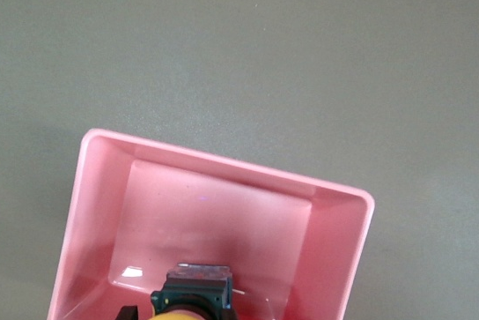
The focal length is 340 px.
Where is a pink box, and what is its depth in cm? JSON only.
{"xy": [155, 206], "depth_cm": 23.4}
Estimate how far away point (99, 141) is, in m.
0.168
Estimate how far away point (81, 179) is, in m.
0.164
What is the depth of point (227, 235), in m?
0.235
